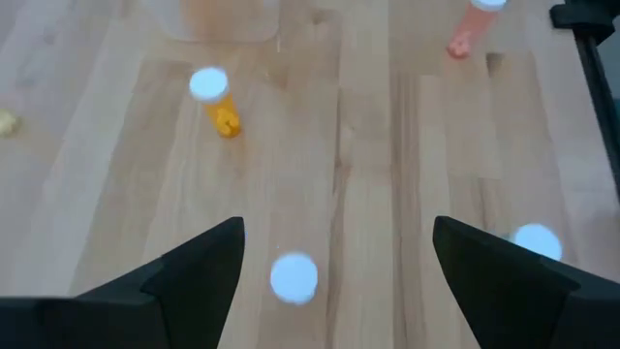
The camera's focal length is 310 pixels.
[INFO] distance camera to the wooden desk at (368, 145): 26 cm
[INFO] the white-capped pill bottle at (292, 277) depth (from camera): 17 cm
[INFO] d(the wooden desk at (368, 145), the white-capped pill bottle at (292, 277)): 14 cm
